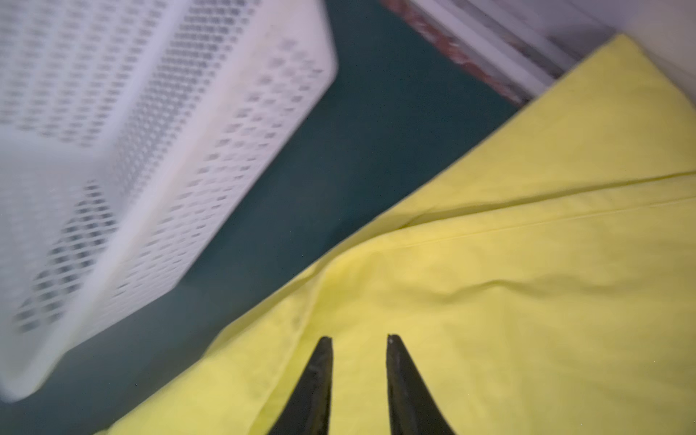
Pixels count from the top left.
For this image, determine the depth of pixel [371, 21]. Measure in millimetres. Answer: 188 millimetres
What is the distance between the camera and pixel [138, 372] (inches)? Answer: 11 inches
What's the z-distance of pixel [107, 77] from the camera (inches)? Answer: 10 inches
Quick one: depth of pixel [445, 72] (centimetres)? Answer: 17 centimetres
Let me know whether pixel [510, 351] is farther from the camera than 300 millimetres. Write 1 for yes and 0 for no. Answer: 0
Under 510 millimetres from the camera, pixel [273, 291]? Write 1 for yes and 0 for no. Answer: 1
